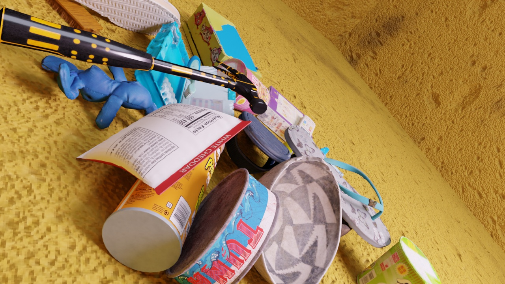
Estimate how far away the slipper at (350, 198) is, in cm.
61.1
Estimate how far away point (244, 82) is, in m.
0.703
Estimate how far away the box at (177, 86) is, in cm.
61.3
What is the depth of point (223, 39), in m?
0.800
